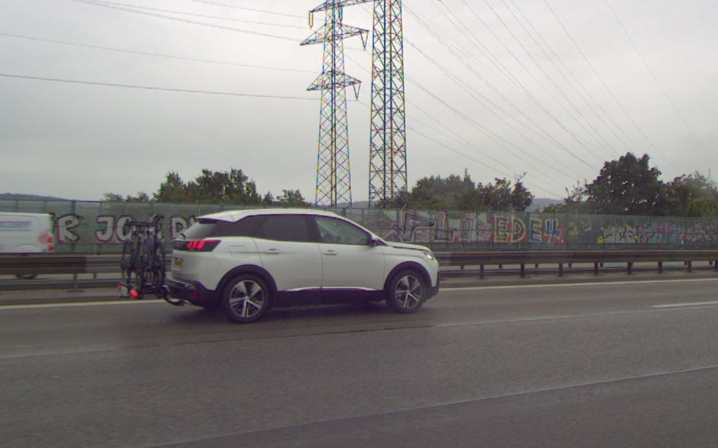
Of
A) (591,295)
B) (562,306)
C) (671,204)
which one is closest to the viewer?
(562,306)

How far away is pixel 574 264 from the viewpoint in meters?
19.0

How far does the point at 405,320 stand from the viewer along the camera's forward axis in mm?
9647

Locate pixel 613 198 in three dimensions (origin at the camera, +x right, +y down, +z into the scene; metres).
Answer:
(21.57, -2.11, 55.69)

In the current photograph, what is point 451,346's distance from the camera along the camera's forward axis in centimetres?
780

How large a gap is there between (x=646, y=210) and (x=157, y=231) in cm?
5295

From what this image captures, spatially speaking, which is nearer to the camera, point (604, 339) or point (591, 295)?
point (604, 339)

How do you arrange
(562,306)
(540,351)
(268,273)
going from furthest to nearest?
1. (562,306)
2. (268,273)
3. (540,351)

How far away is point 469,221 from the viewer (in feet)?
135

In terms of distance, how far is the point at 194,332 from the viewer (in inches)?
352

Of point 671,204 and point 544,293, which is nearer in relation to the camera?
point 544,293

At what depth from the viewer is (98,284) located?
8.53 metres

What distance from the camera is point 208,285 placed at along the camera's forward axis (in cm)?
918

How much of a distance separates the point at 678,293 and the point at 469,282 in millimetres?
4410

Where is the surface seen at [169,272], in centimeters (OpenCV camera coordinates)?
(-251, 63, 891)

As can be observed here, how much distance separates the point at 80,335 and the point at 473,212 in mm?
34557

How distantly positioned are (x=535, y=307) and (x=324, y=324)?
159 inches

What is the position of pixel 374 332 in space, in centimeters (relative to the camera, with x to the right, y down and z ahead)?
(21, 135, 867)

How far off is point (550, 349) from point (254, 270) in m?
4.18

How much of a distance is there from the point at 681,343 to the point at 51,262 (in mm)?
7769

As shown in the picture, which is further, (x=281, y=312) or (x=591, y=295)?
(x=591, y=295)

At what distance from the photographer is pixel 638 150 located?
2172 inches

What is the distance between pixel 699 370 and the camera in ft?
21.8
